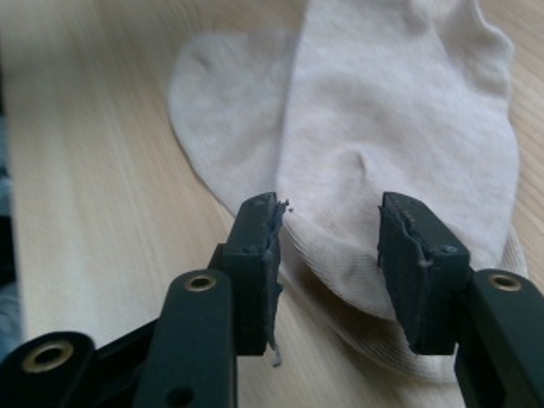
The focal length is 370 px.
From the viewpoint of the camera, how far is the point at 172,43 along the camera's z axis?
21.4 centimetres

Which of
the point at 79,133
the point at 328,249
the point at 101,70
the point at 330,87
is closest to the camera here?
the point at 328,249

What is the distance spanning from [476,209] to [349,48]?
106 millimetres

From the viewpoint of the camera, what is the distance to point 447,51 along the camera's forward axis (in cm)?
16.9

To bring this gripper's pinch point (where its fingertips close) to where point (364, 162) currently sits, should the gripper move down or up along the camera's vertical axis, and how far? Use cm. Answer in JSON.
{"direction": "up", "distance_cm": 2.1}

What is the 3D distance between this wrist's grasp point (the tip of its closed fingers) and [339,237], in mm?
5

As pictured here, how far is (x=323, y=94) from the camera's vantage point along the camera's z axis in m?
0.163

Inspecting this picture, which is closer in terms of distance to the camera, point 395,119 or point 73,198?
point 395,119

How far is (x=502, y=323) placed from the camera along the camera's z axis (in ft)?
0.174

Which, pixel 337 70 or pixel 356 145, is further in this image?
pixel 337 70

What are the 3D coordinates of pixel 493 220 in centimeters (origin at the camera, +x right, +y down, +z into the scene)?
(6.9, 0.5, 10.9)

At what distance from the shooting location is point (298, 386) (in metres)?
0.112

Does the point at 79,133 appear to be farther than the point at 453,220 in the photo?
Yes

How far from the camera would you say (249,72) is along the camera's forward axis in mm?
190

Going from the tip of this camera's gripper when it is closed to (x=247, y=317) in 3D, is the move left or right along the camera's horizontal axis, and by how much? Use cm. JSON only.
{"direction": "left", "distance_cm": 2.2}

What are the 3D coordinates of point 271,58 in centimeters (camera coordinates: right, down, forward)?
(0.0, -7.6, 19.3)

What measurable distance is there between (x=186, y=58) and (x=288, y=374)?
6.61 inches

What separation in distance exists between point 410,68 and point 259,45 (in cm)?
8.2

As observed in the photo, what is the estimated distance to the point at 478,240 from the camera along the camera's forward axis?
0.343ft

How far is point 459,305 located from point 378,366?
0.054m

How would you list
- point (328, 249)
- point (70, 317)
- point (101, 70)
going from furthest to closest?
point (101, 70) → point (70, 317) → point (328, 249)

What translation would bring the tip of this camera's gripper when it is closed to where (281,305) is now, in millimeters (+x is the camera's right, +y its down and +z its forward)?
(-14, 28, 15)

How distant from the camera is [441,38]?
173 millimetres

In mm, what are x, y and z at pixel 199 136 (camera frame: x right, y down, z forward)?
(-33, -31, 173)

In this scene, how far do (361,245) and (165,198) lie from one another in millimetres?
88

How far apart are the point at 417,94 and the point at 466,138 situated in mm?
34

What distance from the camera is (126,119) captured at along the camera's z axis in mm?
187
